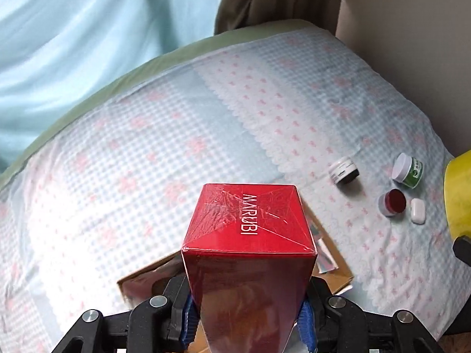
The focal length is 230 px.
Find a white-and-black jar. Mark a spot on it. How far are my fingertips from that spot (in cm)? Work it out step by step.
Where the fingertips would meet: pixel (247, 259), depth ≈ 13.1 cm
White-and-black jar: pixel (344, 173), depth ≈ 42.6 cm
Forward = object depth - fingertip depth = 42.6 - 13.1 = 29.5 cm
Right of the fingertips ≈ 18.6 cm
Down from the fingertips ≈ -8.2 cm
Total distance = √(forward² + right² + down²) = √(29.5² + 18.6² + (-8.2)²) = 35.8 cm
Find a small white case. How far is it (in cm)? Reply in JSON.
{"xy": [418, 211], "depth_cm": 43.3}
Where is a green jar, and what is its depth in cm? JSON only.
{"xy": [409, 171], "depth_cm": 42.1}
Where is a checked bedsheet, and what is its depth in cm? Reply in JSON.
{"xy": [96, 194], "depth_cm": 43.6}
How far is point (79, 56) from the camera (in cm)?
53.4
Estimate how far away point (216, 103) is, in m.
0.516
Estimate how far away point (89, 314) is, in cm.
6.4
